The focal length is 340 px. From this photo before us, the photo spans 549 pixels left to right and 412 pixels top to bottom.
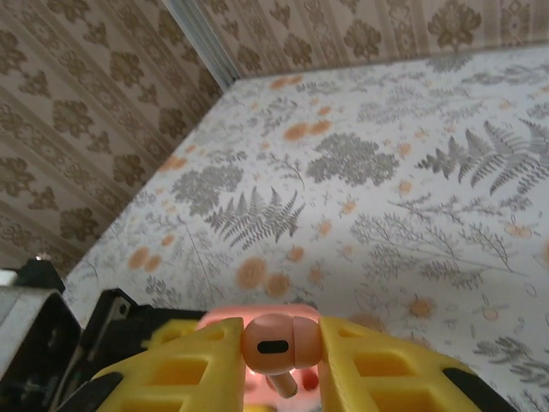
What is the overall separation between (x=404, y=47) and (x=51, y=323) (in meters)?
0.574

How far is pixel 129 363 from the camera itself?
67 millimetres

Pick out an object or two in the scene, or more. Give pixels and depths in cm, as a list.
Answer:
- case [257,386]: 14.5 cm
- pink earbud [279,343]: 8.3 cm

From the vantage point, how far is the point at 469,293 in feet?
0.860

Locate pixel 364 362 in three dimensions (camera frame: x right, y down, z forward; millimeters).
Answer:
(19, 33, 71)

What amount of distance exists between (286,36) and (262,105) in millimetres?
145

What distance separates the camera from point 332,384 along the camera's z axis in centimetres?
6.8

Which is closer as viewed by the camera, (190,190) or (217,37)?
(190,190)

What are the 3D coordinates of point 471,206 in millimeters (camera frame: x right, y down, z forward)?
(180, 1, 307)

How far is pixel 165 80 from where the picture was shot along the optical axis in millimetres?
714

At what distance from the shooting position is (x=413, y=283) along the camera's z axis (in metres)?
0.288

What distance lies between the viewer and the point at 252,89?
68.8 cm

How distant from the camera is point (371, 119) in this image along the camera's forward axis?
0.450m

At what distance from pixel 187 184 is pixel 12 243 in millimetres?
318

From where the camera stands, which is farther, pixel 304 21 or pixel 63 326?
pixel 304 21

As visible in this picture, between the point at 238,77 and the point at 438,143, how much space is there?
566mm

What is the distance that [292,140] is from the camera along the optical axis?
1.664 ft
